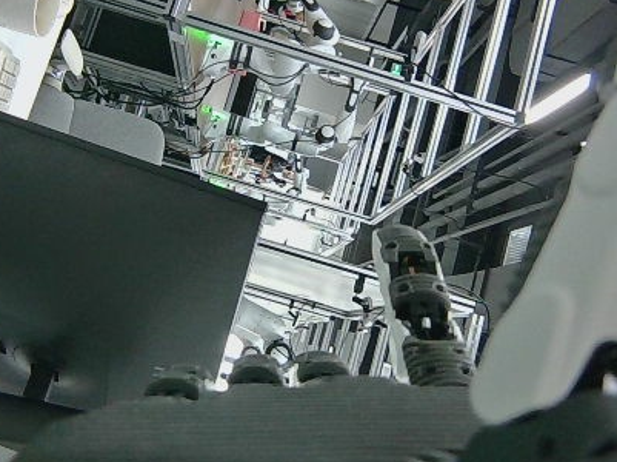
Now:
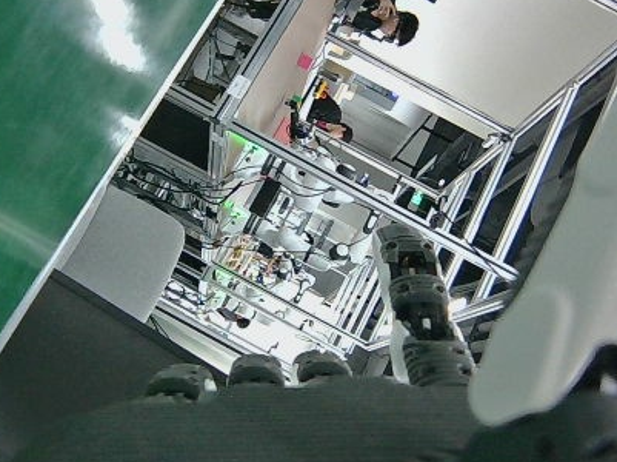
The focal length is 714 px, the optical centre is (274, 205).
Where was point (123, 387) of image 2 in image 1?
[103, 215]
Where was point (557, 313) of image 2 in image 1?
on the gripper
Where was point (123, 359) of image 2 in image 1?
[96, 186]
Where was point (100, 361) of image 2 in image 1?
[75, 194]
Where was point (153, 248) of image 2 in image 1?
[134, 153]
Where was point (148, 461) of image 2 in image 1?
on the gripper
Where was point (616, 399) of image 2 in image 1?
on the gripper
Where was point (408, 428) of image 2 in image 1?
on the gripper
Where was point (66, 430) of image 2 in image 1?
on the gripper
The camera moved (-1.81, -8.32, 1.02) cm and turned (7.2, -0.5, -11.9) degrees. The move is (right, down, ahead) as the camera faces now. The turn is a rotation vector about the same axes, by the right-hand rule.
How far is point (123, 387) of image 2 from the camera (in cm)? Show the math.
In image 1: (103, 215)
Lens distortion: small
Without the rotation = (103, 215) rotated by (-7.2, 0.5, 11.9) degrees = (101, 269)
Shift in y = 269 - 387 = -118 px
Pixels from centre = 269 - 205 = 64 px
Depth = (focal length * move down - pixels from centre * move ahead) / shift = (714 * (-8.32) - 64 * 1.02) / (-118) = (-5940.48 - 65.28) / (-118) = -6005.76 / (-118) = 50.9 cm
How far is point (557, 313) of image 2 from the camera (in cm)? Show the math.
In image 1: it moves with the camera, so can't triangulate
Depth ~ 7.5 cm
